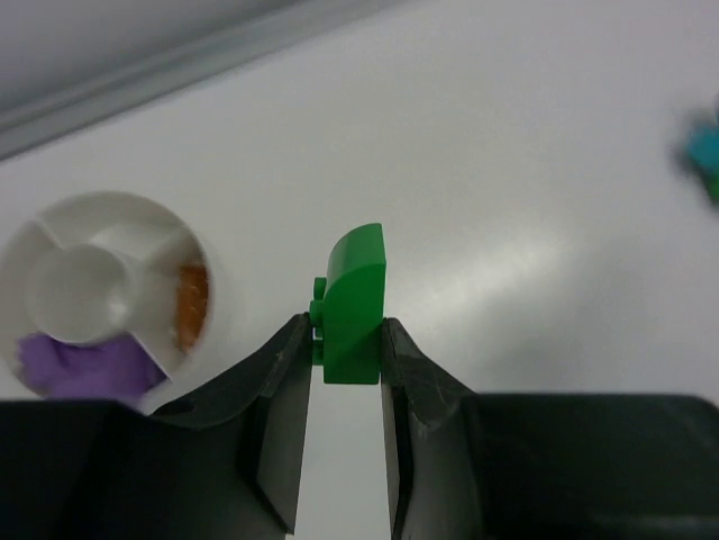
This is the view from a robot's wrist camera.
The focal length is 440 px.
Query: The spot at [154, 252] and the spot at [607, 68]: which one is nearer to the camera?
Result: The spot at [154, 252].
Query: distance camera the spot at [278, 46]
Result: 43.9 centimeters.
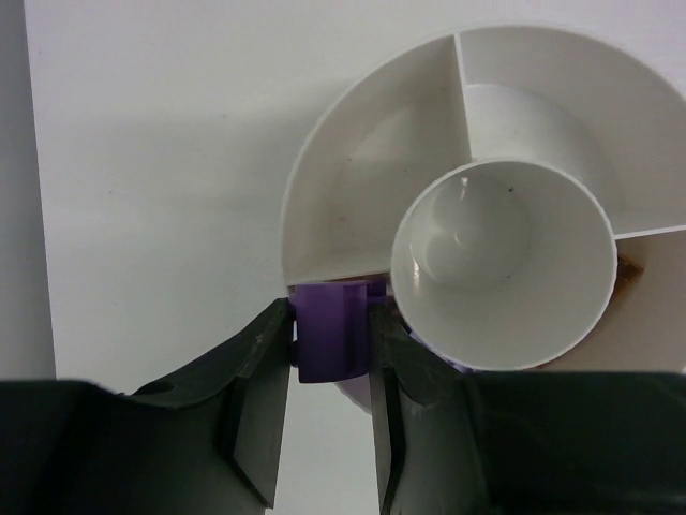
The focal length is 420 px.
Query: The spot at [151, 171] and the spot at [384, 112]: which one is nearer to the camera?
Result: The spot at [384, 112].
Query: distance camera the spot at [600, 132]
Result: 17.0 centimeters.
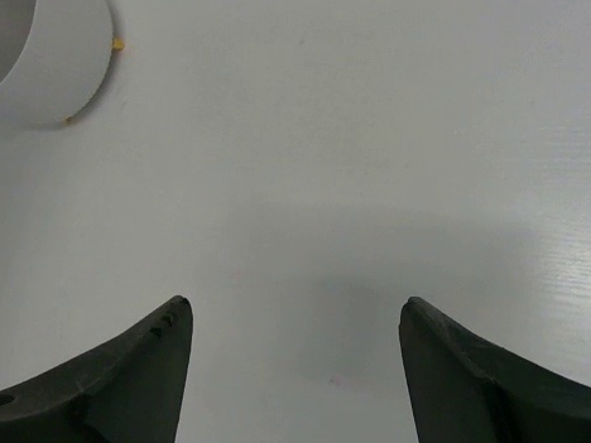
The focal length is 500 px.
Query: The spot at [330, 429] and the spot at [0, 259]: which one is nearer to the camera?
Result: The spot at [330, 429].
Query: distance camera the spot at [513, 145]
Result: 30.9 centimeters.
